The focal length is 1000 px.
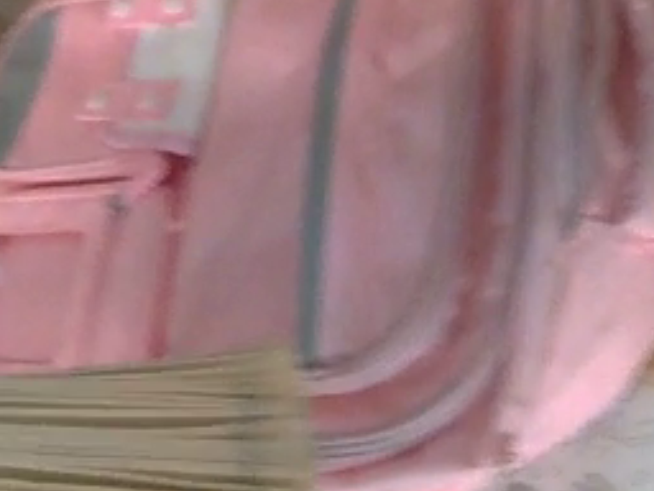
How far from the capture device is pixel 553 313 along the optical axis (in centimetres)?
34.7

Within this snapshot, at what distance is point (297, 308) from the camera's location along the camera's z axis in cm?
39.2

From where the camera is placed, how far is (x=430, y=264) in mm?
366

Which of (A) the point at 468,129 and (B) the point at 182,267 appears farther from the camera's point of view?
(B) the point at 182,267

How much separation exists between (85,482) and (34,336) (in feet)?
1.194

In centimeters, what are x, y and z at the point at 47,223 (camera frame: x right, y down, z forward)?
(-14.6, -1.2, 51.9)

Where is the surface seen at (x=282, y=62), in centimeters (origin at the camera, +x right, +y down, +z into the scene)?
(-2.0, -8.2, 44.4)

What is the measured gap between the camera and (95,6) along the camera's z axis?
56.1 cm

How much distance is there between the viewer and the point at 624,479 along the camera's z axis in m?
0.369

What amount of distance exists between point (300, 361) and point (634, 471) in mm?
127

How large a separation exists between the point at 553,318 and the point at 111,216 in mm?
235

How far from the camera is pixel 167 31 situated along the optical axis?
1.721 feet

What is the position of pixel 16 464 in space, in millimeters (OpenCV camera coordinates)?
(-47, 32, 153)

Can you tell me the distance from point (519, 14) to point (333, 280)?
0.412ft

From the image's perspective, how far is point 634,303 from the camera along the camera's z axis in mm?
355

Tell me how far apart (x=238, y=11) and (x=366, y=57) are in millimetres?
112

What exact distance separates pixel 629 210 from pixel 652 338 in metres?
0.055

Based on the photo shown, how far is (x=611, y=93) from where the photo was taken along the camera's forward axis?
34.7 cm

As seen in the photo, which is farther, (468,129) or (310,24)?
(310,24)

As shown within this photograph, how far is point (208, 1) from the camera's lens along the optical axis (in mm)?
510
